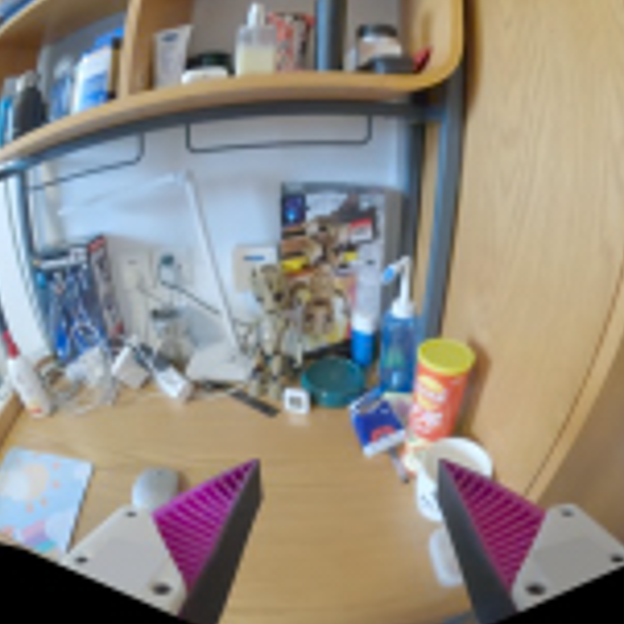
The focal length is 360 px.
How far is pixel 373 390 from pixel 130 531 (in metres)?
0.623

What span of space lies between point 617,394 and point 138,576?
1.163ft

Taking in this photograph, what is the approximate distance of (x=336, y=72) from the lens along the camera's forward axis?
38.6 cm

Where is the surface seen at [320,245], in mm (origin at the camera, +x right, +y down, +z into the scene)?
(14, -123, 667)

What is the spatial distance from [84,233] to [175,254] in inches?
9.60

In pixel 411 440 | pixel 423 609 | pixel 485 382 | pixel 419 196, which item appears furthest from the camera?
pixel 419 196

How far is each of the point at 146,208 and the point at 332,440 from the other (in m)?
0.590

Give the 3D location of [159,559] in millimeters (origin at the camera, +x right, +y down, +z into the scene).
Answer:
(-43, 65, 73)

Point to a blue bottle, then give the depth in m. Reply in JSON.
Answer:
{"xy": [390, 340], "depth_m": 0.635}

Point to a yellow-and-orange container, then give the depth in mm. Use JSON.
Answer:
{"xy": [444, 378], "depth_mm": 406}

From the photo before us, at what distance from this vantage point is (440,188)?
485 millimetres

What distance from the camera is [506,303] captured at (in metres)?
0.381

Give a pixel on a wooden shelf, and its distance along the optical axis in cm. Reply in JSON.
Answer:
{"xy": [274, 64], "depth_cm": 35.9}

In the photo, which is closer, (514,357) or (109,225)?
(514,357)

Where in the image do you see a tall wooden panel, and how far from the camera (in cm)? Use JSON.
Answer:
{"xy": [593, 196], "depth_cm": 22.0}

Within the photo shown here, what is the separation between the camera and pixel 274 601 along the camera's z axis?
1.069ft

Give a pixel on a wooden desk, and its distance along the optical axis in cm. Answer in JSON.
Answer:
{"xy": [316, 477], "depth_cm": 51.0}

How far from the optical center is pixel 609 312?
0.704ft

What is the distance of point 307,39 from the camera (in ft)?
1.540

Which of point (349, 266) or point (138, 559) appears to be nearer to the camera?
point (138, 559)

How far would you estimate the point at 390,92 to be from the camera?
41.4 cm

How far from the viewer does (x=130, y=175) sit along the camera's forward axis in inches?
25.76
